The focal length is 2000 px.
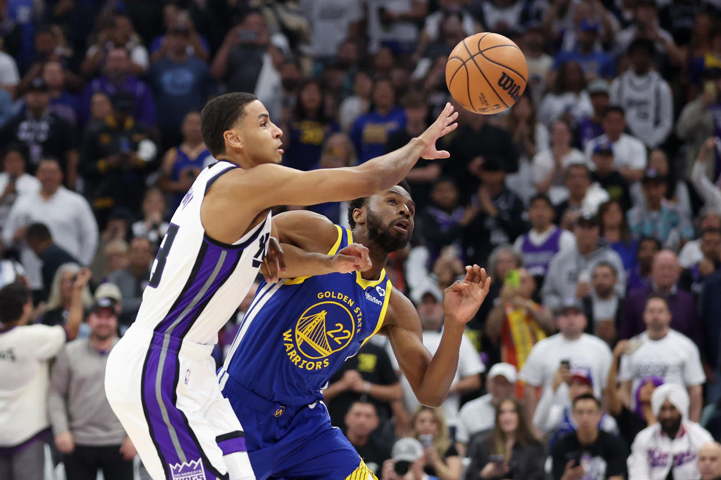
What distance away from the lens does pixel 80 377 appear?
1987 centimetres

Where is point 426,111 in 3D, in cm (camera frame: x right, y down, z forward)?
(91, -178, 2753)

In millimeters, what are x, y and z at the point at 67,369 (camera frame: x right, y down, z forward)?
(-2917, 1290, 19891)

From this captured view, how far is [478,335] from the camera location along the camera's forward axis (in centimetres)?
2361

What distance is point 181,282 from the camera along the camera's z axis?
9.74 metres

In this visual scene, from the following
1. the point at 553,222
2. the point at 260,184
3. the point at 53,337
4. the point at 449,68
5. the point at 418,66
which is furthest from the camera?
the point at 418,66

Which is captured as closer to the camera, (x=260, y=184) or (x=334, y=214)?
(x=260, y=184)

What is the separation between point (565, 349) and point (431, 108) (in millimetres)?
7444

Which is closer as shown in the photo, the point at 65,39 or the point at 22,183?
the point at 22,183

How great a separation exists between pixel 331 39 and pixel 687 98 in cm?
649

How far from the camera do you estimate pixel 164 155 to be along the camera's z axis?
96.9 feet

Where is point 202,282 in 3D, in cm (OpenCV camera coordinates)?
(-77, 21, 975)

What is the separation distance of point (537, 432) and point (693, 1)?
574 inches

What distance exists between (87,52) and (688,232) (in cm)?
1081

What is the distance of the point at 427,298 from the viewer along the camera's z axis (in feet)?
73.3

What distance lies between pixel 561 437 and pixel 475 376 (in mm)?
2423

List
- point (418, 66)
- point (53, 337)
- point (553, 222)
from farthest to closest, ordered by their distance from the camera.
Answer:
1. point (418, 66)
2. point (553, 222)
3. point (53, 337)

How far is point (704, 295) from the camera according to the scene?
23234mm

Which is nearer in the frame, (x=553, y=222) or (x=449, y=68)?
(x=449, y=68)

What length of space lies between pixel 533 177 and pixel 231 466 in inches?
725

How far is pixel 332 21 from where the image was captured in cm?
3425

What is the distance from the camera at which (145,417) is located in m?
9.73

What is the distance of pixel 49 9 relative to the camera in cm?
3516
